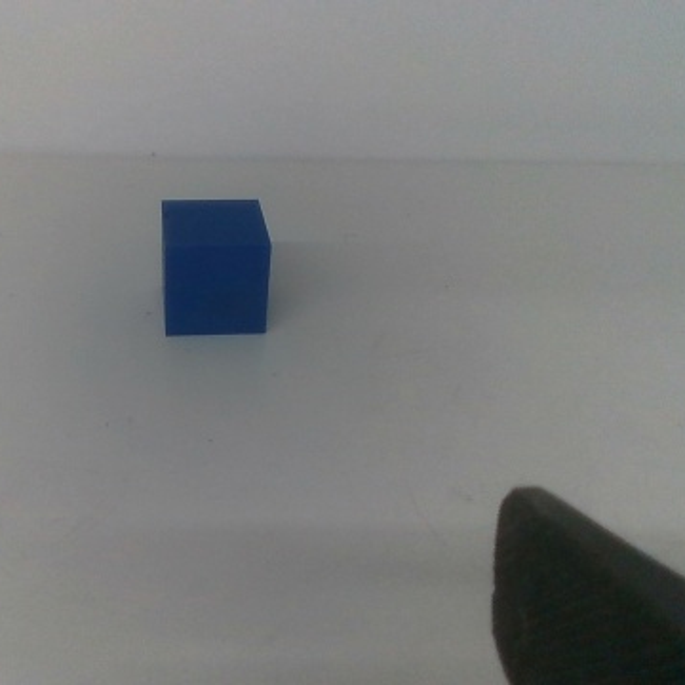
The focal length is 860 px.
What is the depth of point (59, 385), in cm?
40.2
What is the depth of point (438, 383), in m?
0.405
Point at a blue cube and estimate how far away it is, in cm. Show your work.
Pixel: (217, 238)
Endpoints: (215, 201), (219, 334)
Apparent span = sqrt((219 - 215)**2 + (334 - 201)**2) = 133 px
Actual span ~ 6.8 cm
Distance = focal length * actual span / apparent span = 860 * 6.8 / 133 = 44.0 cm
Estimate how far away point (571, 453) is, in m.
0.364
